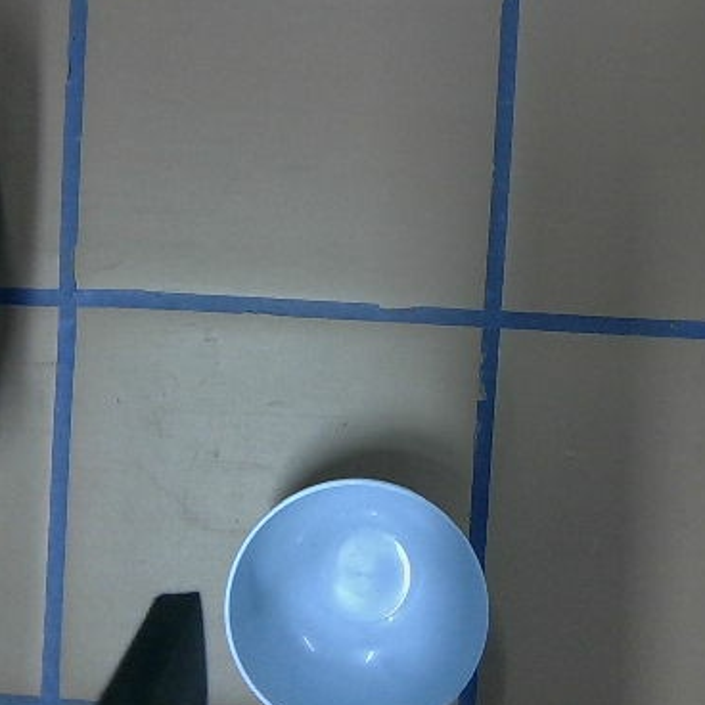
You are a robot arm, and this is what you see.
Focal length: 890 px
how far is the blue bowl at (353, 596) away from the gripper tips About 370 mm from the blue bowl at (353, 596).
